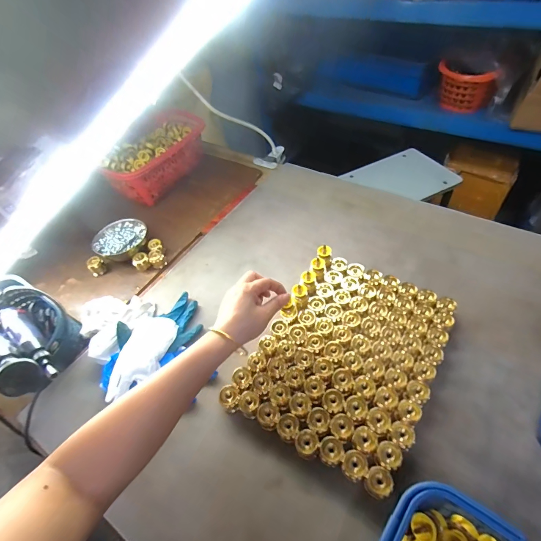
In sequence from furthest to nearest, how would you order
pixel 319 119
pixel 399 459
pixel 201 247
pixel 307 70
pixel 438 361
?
pixel 319 119 → pixel 307 70 → pixel 201 247 → pixel 438 361 → pixel 399 459

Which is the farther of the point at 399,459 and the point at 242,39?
the point at 242,39

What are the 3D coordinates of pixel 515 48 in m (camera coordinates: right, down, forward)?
(0.741, -0.670, 0.926)

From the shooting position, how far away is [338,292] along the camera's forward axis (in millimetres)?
546

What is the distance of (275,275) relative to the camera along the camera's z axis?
0.615m

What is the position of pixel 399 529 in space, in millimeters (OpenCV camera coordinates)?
(116, 233, 274)

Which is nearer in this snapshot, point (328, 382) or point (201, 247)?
point (328, 382)

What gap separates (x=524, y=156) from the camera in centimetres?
111.1

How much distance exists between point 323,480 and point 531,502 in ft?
0.789

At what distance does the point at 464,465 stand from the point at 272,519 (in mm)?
249

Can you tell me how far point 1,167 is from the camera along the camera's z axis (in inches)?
28.16

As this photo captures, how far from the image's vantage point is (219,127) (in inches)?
47.60

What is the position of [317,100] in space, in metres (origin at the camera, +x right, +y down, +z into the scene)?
(0.191, -0.676, 1.250)

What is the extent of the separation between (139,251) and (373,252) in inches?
19.10

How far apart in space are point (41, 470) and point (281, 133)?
4.326 ft

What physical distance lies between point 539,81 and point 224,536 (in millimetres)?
1197

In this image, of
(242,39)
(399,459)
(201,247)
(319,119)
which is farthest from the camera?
(319,119)

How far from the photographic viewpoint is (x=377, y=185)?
3.287 feet

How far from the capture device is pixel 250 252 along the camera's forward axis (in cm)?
64.9

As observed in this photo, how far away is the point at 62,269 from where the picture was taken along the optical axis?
0.771m

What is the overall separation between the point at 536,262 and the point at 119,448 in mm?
705

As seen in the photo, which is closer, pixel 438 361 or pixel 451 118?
pixel 438 361

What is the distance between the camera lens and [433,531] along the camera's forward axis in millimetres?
287
